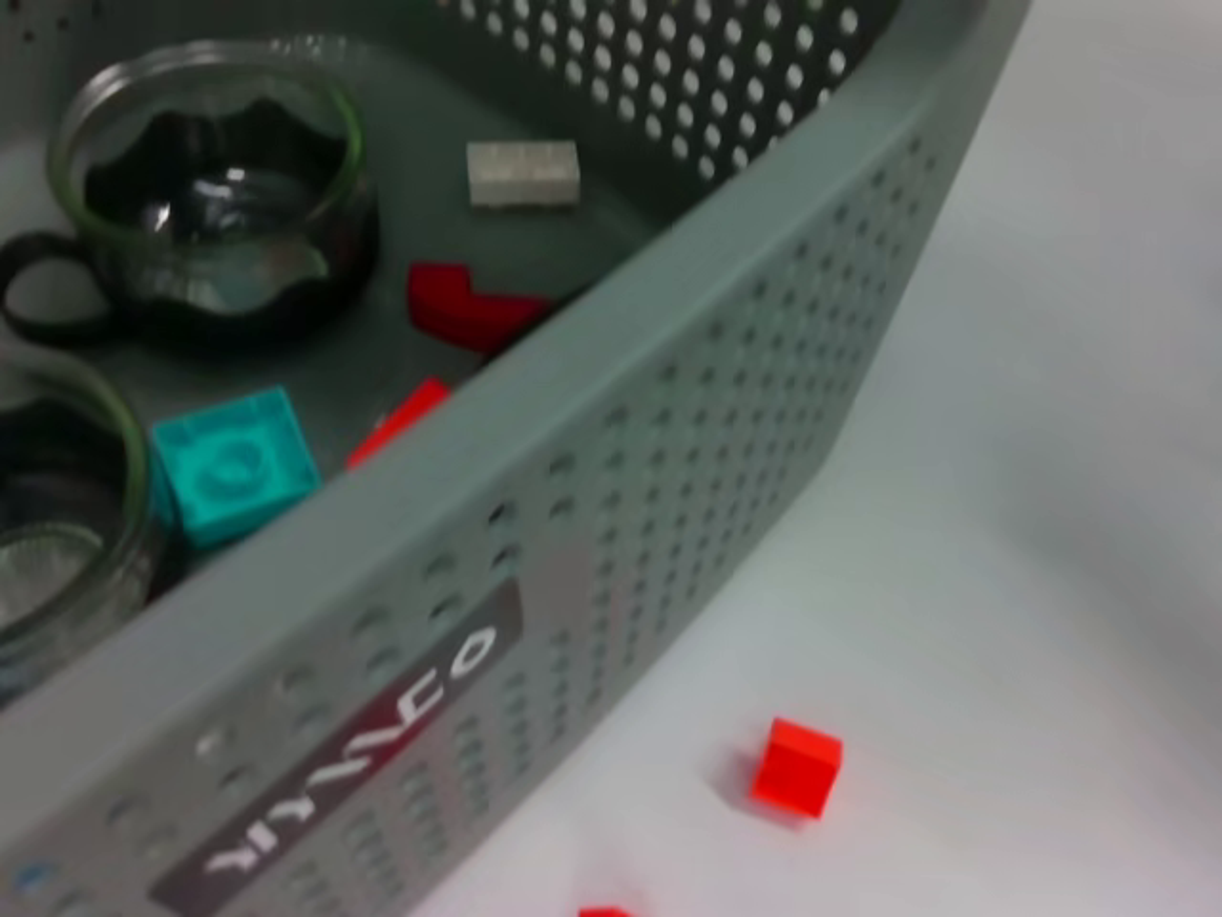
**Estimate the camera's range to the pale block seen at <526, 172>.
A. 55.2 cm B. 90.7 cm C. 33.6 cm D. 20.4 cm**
C. 33.6 cm

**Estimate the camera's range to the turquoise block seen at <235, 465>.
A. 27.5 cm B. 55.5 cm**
A. 27.5 cm

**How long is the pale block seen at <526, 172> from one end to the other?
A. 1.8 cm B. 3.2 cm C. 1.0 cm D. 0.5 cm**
B. 3.2 cm

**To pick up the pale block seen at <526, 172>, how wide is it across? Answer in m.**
0.019 m

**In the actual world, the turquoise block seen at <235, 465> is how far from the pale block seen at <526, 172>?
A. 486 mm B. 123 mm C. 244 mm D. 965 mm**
B. 123 mm

